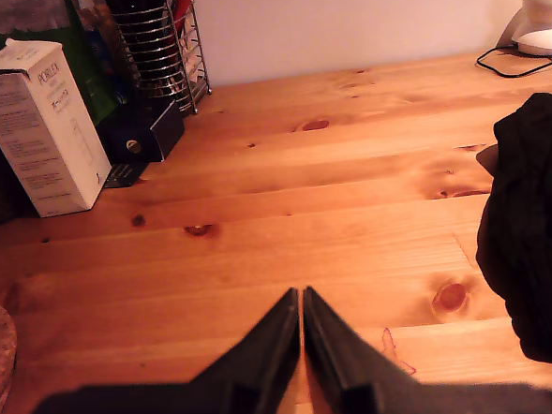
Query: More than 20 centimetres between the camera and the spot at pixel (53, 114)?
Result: yes
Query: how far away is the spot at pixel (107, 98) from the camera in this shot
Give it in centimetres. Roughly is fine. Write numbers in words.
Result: sixty-one centimetres
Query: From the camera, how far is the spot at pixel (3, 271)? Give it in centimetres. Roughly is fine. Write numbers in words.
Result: forty-one centimetres
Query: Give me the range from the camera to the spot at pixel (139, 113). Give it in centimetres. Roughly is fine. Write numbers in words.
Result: fifty-eight centimetres
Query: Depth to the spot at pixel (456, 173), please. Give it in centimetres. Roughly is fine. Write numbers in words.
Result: forty-three centimetres
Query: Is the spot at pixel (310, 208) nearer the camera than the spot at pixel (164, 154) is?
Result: yes
